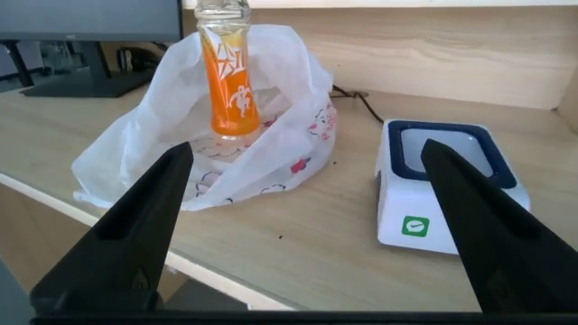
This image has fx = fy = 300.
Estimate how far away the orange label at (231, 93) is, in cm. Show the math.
Actual size ≈ 12.7 cm
Endpoints: (224, 35), (237, 135)
Size in pixels = √((237 - 224)² + (135 - 35)²) = 101 px
Distance from the camera = focal length × actual size / size in pixels = 300 × 12.7 / 101 = 37.7 cm
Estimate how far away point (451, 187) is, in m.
0.099
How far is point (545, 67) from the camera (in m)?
0.469
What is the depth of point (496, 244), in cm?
7.6
